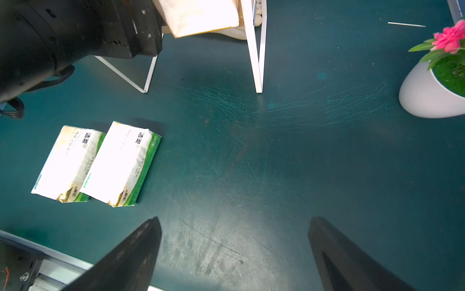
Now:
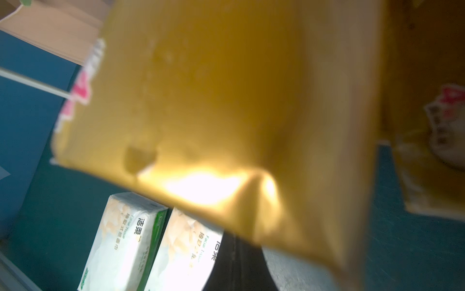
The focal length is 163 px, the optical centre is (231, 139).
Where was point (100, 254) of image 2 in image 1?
[53, 161]
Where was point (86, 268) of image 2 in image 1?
[40, 174]
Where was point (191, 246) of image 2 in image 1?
[122, 137]
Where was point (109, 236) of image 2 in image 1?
[61, 149]
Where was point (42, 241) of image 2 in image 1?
out of view
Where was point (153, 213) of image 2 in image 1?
[98, 132]
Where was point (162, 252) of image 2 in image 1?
[102, 147]
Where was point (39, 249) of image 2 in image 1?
out of view
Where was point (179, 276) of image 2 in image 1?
[113, 158]
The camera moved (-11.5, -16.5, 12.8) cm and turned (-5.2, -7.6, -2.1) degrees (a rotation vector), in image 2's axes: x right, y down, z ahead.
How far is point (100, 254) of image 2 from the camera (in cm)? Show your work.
Same point in image 1: (53, 161)
Lens distortion: small, but non-square pixels can throw off triangulation
Depth by eye: about 24.7 cm
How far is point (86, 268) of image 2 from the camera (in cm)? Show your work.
Same point in image 1: (40, 174)
Lens distortion: small, but non-square pixels can throw off triangulation
Depth by eye: about 25.0 cm
